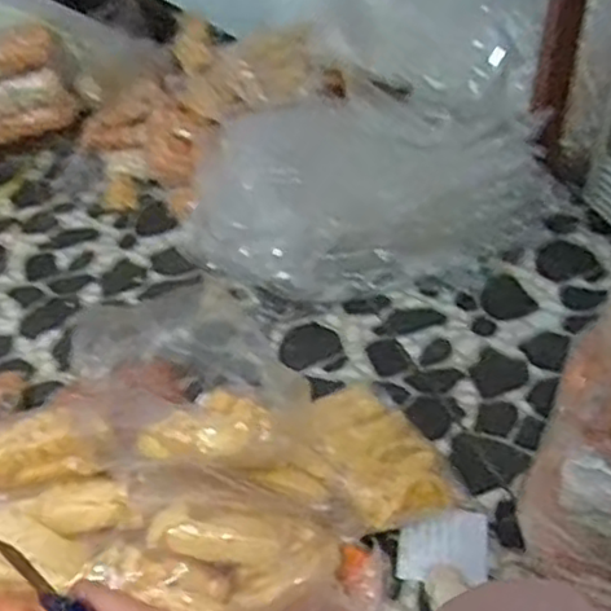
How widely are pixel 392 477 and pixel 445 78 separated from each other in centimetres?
58.7

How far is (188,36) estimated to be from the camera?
52.33 inches

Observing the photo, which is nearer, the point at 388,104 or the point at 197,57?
the point at 388,104

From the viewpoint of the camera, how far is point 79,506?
30.22 inches

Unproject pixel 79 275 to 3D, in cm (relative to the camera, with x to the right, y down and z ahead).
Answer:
(-33.2, -4.4, 120.4)

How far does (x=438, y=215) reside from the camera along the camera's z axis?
1.114 metres

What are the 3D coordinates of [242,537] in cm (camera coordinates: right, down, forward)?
(-5.8, 21.4, 74.5)

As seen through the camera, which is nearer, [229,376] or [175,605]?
[175,605]

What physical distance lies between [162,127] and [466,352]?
0.588m

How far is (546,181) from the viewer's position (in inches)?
44.51

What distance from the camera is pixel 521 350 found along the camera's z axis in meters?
1.061

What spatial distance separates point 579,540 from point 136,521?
16.00 inches

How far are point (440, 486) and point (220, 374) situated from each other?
282 millimetres

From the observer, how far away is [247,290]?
1115 mm

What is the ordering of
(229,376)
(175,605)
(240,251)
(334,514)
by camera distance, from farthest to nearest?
(240,251) > (229,376) > (334,514) > (175,605)

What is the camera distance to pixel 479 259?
3.762 feet

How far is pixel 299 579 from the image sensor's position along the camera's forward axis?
71.1cm

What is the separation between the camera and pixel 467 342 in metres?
1.080

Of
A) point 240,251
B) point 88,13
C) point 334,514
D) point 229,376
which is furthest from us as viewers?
point 88,13

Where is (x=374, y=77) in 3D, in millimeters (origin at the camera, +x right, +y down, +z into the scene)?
(95, -320, 1218)

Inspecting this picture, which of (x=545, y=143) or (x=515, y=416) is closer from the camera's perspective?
(x=515, y=416)

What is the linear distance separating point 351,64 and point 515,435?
586 millimetres

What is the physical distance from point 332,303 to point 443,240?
16.8cm
